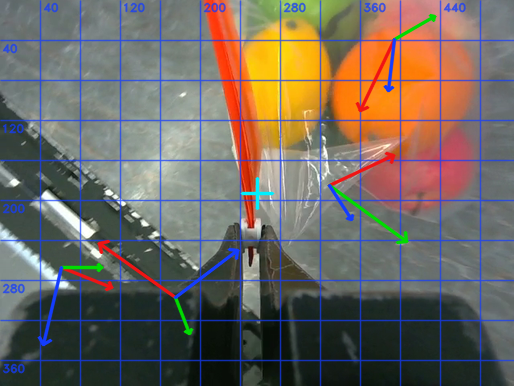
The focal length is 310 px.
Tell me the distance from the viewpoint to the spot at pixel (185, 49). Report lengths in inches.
11.7 inches
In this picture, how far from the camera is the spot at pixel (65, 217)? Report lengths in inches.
13.1 inches
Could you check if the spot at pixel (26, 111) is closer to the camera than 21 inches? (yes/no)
yes
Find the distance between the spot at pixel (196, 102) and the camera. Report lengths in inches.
11.9 inches
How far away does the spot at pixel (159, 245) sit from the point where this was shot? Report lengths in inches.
12.8 inches
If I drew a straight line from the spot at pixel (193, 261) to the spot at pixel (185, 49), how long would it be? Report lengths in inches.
8.3 inches
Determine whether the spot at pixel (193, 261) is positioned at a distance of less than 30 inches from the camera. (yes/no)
yes
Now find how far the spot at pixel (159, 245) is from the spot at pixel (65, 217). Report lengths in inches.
4.2 inches
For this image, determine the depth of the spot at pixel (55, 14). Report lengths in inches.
12.1 inches
